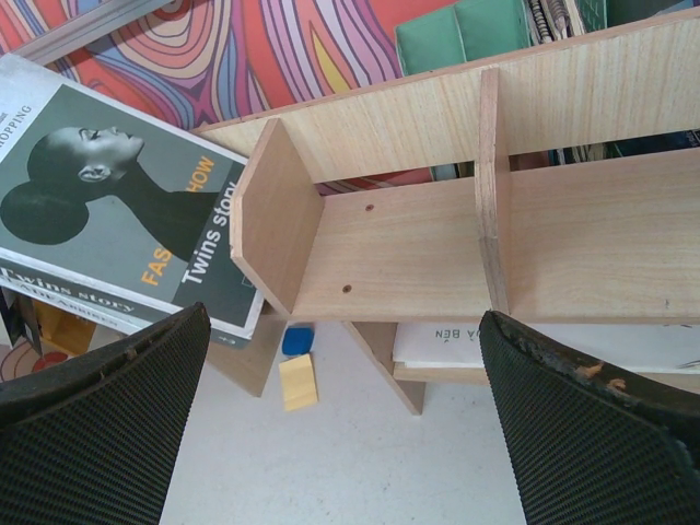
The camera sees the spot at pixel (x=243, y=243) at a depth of 32.3 cm.
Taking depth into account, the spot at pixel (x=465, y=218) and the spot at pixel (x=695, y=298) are 16.8 cm apart.
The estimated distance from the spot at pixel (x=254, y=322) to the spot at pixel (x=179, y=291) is 6.4 cm.
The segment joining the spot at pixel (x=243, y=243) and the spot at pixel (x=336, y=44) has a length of 44.5 cm.
